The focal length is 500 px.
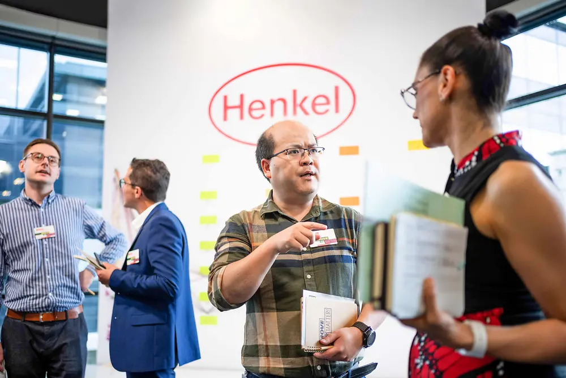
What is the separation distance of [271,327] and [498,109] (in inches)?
40.9

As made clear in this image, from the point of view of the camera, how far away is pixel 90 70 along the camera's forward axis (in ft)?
21.0

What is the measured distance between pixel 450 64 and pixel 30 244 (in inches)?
114

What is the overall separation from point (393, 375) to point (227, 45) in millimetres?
3295

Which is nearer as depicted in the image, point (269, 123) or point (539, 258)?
point (539, 258)

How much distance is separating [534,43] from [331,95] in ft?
7.36

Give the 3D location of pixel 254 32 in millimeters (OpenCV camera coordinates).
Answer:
(-264, -1480, 4676)

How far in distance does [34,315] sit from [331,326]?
7.16ft

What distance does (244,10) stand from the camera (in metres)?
4.72

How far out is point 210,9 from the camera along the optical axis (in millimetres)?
4812

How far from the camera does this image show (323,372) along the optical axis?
5.40 ft

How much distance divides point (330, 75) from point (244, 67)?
0.84 metres

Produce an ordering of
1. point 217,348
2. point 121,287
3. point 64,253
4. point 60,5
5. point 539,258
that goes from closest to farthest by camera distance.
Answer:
point 539,258 < point 121,287 < point 64,253 < point 217,348 < point 60,5

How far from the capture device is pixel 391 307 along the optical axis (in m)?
0.76

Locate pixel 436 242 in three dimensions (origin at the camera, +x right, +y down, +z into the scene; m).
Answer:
(0.26, 0.09, 0.82)

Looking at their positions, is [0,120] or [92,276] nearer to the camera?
[92,276]

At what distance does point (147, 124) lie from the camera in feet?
15.8

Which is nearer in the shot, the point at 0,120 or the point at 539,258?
the point at 539,258

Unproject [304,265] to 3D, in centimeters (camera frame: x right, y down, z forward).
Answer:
(8, 27, 175)

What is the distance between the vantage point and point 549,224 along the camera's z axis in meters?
0.83

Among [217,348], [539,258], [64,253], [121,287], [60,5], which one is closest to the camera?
[539,258]

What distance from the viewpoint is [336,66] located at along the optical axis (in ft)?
14.6

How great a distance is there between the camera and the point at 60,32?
5.93m
